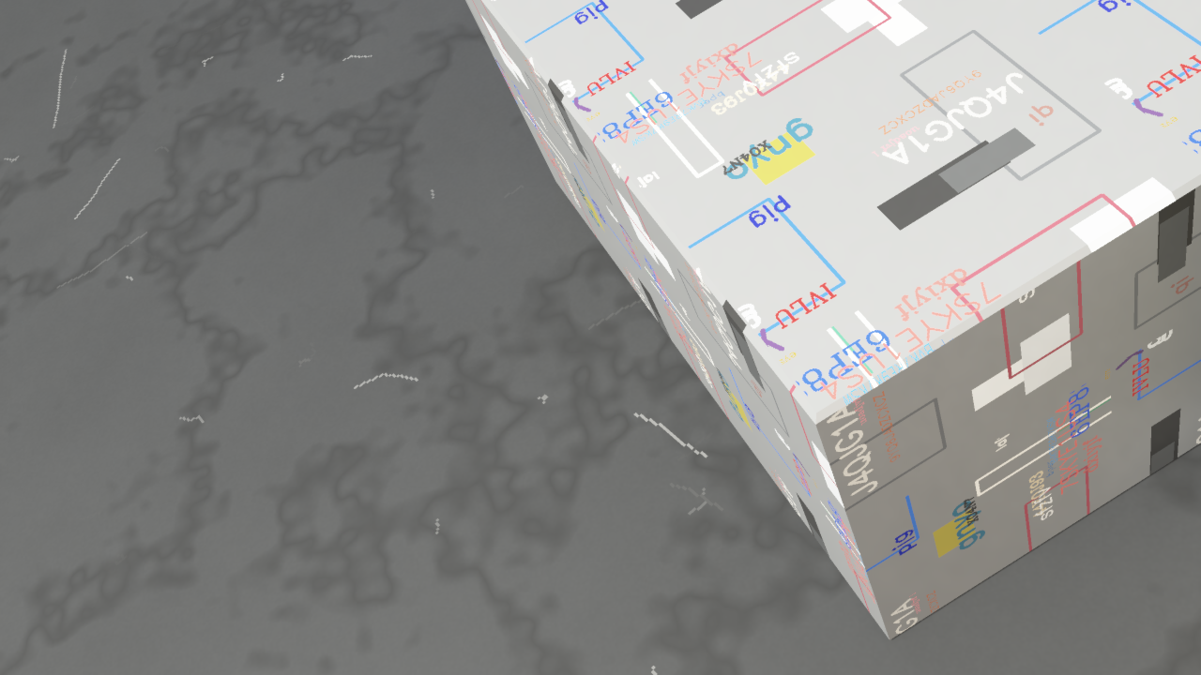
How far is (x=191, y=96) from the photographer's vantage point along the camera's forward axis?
349 mm

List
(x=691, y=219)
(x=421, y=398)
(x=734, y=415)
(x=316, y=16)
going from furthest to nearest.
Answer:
1. (x=316, y=16)
2. (x=421, y=398)
3. (x=734, y=415)
4. (x=691, y=219)

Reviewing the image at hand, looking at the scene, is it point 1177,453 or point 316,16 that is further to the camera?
point 316,16

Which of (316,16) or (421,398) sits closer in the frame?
(421,398)

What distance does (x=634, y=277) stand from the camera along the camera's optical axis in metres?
0.247

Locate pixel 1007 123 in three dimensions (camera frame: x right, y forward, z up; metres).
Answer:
(0.053, 0.171, 0.028)

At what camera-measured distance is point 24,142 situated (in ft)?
1.185

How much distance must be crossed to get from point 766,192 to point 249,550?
13.4cm

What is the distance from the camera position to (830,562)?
0.706 ft

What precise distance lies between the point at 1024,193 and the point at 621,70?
66mm

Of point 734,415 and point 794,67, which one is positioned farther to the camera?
point 734,415

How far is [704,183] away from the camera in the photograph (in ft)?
0.594

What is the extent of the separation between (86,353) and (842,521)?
0.197 meters

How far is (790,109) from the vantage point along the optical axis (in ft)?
0.604

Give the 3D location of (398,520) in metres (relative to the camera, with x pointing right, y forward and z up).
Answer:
(-0.038, 0.247, -0.035)

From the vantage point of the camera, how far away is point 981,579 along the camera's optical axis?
20.4cm

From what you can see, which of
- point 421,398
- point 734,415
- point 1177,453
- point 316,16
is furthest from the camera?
point 316,16

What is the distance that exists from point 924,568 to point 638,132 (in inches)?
3.02

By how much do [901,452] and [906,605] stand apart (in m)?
0.041

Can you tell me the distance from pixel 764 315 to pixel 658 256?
38mm

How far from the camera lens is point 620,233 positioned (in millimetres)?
228

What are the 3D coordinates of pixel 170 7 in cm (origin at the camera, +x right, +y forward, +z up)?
(-12.5, 37.9, 9.6)

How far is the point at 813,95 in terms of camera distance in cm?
18.4
